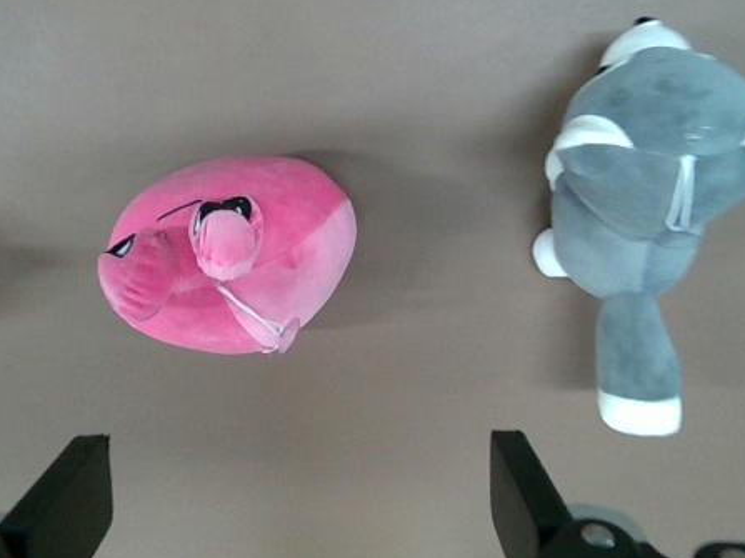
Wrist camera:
Relative to the gripper's fingertips, the plush seen at <230, 252> is positioned 5.1 centimeters left, 1.2 centimeters up and 20.4 centimeters forward.
